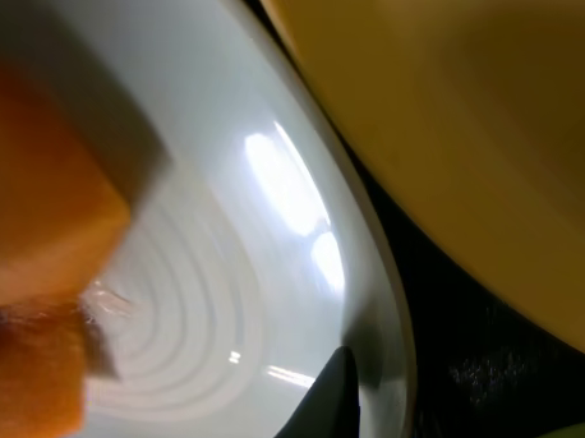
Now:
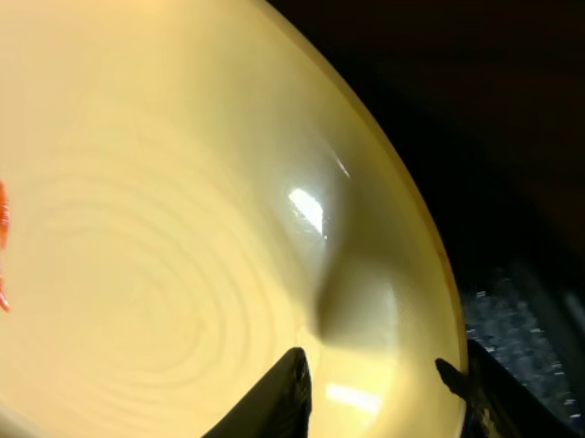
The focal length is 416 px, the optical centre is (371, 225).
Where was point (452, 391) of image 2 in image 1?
on the gripper
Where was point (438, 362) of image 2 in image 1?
moved
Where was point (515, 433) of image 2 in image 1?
on the gripper
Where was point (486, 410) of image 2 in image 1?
on the gripper
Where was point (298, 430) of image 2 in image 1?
on the gripper
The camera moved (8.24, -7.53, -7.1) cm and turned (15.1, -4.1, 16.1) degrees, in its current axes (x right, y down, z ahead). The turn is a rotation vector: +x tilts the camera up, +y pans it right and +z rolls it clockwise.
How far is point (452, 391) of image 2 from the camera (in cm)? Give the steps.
Match in image 1: it moves with the camera, so can't triangulate
Depth by eye: about 9.1 cm
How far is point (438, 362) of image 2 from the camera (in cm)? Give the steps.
Match in image 1: it moved, so can't triangulate
Depth by eye: about 9.4 cm
